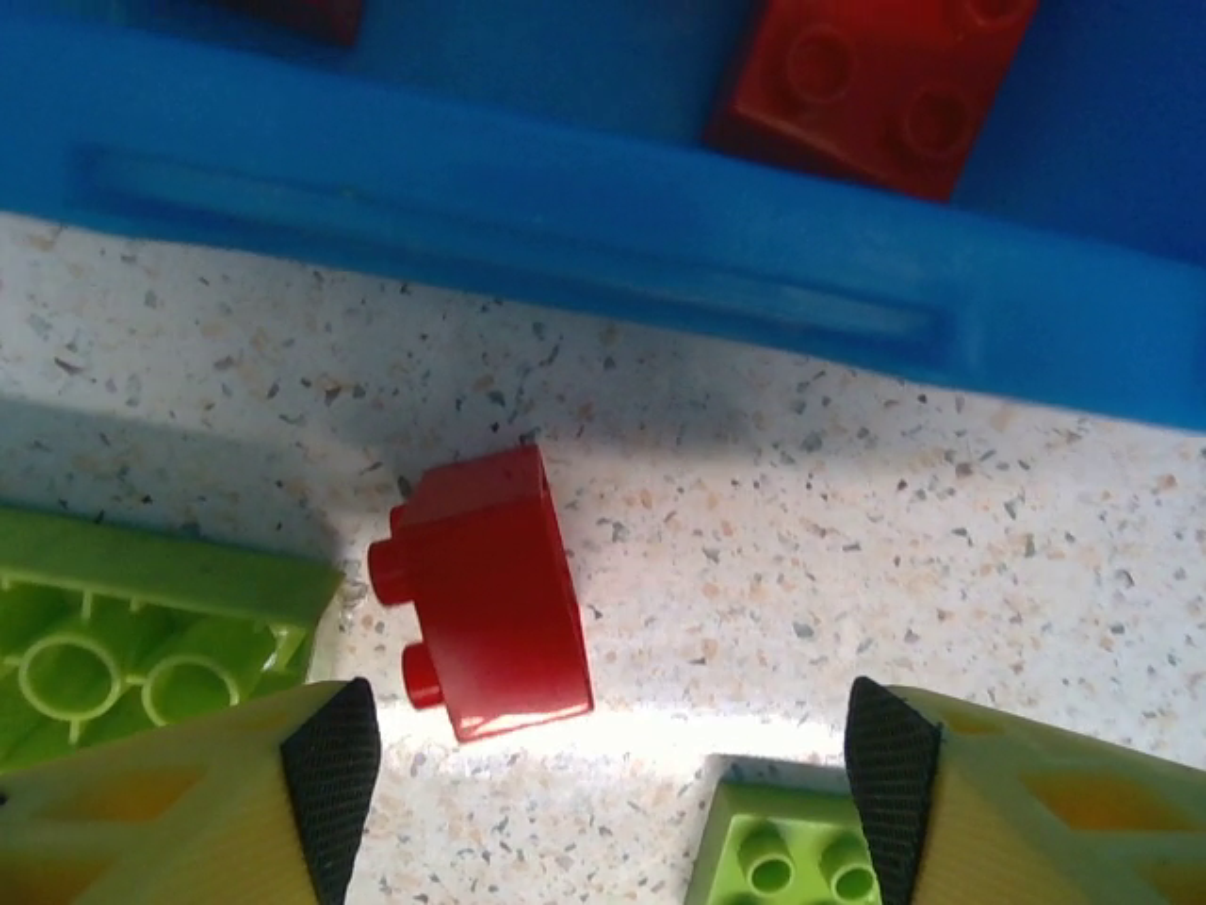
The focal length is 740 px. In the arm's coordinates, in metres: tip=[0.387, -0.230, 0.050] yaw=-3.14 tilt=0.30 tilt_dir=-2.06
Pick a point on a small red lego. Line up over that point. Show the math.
Small red lego: pixel (479, 615)
Where the gripper would land: (607, 697)
Error right in the picture ≈ -0.016 m
Error up in the picture ≈ 0.013 m
Picture right, in the arm's axes = (cos(yaw), sin(yaw)) = (cos(-3.14), sin(-3.14)) = (-1.000, -0.002)
Picture up, in the arm's axes = (-sin(yaw), cos(yaw)) = (0.002, -1.000)
Move = error right × picture right + error up × picture up = -0.016 × (-1.000, -0.002) + 0.013 × (0.002, -1.000) = (0.016, -0.013) m
Goal = tip + move = (0.387, -0.230) + (0.016, -0.013) = (0.403, -0.243) m
Distance to move = √(0.016² + (-0.013)²) = 0.021 m
Already lined up (within 0.02 m)? 0.021 ≥ 0.02, so no
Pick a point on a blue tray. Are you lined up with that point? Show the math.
Blue tray: pixel (568, 246)
Where the gripper would land: (607, 697)
Error right in the picture ≈ -0.006 m
Error up in the picture ≈ 0.057 m
Picture right, in the arm's axes = (cos(yaw), sin(yaw)) = (cos(-3.14), sin(-3.14)) = (-1.000, -0.002)
Picture up, in the arm's axes = (-sin(yaw), cos(yaw)) = (0.002, -1.000)
Move = error right × picture right + error up × picture up = -0.006 × (-1.000, -0.002) + 0.057 × (0.002, -1.000) = (0.006, -0.057) m
Goal = tip + move = (0.387, -0.230) + (0.006, -0.057) = (0.393, -0.287) m
Distance to move = √(0.006² + (-0.057)²) = 0.057 m
Lined up (within 0.02 m)? 0.057 ≥ 0.02, so no
